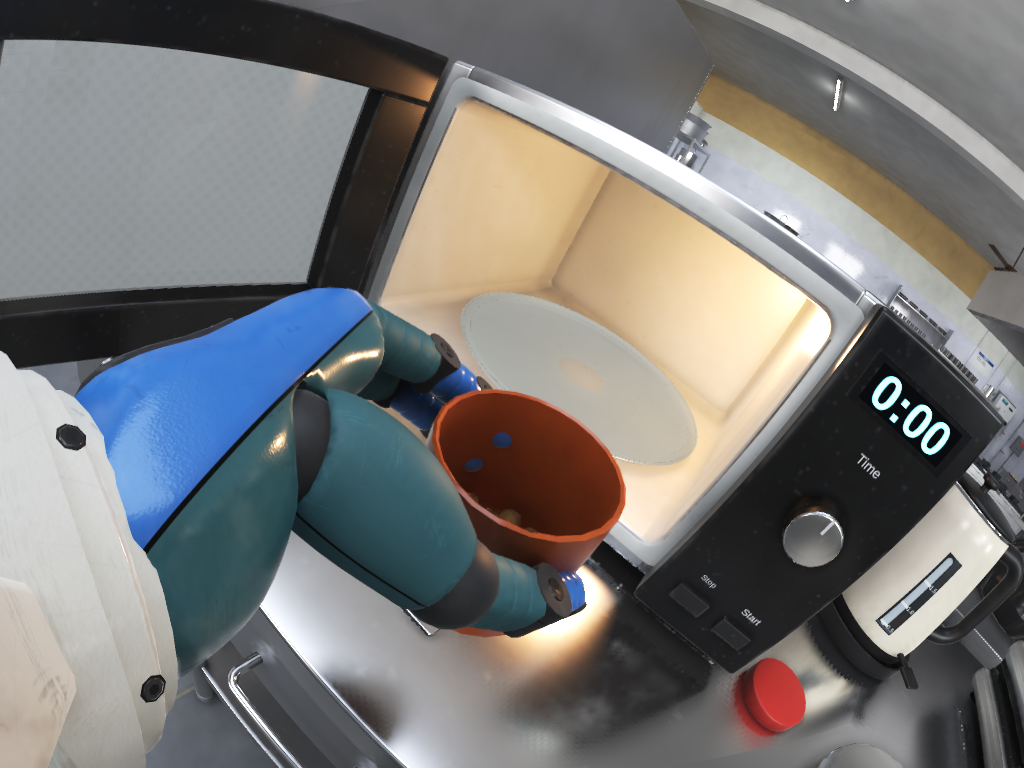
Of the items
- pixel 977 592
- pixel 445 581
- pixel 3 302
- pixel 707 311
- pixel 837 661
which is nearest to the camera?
pixel 445 581

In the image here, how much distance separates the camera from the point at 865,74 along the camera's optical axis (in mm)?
3338

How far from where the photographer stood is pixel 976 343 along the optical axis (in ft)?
19.24

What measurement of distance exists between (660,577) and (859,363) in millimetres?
206

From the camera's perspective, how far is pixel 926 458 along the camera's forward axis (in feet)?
0.73

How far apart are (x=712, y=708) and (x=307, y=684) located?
29.2 centimetres

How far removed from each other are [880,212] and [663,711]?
962.2 cm

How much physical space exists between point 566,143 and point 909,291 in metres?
9.08

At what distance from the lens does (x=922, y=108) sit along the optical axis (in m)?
3.11

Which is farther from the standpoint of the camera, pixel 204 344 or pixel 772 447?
pixel 772 447

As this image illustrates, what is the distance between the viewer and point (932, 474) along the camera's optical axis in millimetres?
221

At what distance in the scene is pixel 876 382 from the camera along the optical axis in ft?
0.77

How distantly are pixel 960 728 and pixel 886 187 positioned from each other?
9447 millimetres

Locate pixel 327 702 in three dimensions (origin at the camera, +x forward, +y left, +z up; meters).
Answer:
(0.230, 0.104, -0.180)

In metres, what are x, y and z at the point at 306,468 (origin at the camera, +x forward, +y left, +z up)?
(0.078, 0.034, -0.014)

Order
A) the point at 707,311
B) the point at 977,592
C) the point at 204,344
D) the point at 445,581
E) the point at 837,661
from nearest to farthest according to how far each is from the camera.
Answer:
the point at 204,344, the point at 445,581, the point at 837,661, the point at 707,311, the point at 977,592

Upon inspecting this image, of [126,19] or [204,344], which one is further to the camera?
[126,19]

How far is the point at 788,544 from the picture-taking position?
0.26 metres

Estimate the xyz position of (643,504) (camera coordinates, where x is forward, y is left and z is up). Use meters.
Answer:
(0.415, -0.114, -0.104)

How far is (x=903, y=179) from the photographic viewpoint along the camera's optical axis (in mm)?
5882

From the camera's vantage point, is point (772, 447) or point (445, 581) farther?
point (772, 447)

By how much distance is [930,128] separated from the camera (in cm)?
321.4

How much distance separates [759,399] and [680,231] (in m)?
0.28
